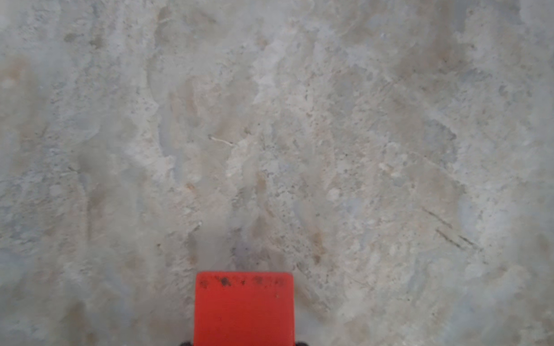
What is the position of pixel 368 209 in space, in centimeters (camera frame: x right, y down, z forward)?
(3.8, 1.5, 13.5)

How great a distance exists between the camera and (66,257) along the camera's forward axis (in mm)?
114

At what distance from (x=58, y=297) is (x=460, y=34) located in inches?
8.44

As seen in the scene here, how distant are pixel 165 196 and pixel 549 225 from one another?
0.165 metres

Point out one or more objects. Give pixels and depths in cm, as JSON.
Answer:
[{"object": "red block", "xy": [244, 316], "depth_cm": 8.8}]

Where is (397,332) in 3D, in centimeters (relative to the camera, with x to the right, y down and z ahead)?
(4.7, 5.9, 12.4)

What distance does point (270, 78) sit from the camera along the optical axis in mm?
145

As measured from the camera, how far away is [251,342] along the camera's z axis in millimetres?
87

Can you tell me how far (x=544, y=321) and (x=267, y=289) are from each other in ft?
0.393

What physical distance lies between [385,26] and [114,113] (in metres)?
0.136

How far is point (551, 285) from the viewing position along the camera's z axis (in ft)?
0.447

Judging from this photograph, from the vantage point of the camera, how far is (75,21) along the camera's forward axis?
0.458ft

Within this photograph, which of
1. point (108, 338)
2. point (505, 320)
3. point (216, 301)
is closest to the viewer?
point (216, 301)

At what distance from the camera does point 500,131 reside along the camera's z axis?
151mm

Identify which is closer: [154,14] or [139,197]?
[139,197]

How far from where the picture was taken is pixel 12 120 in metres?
0.125

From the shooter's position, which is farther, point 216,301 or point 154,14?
point 154,14

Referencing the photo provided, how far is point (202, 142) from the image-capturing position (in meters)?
0.133
